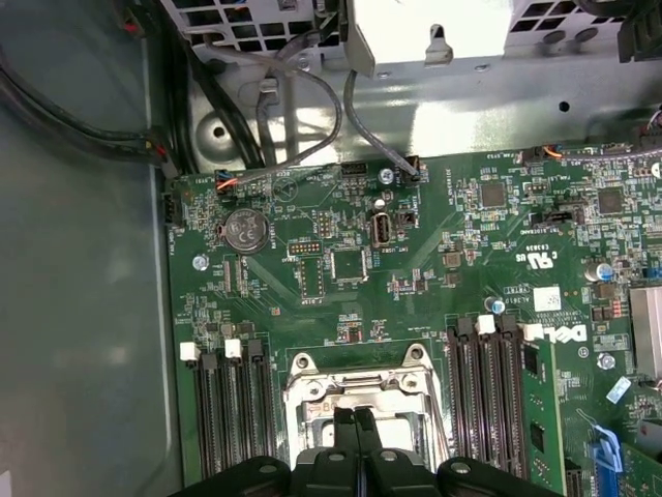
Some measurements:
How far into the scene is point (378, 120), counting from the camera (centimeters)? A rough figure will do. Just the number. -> 22
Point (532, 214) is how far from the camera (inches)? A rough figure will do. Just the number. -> 8
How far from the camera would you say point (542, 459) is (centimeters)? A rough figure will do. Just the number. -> 18
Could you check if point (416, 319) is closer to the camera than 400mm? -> yes
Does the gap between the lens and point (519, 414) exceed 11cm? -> yes
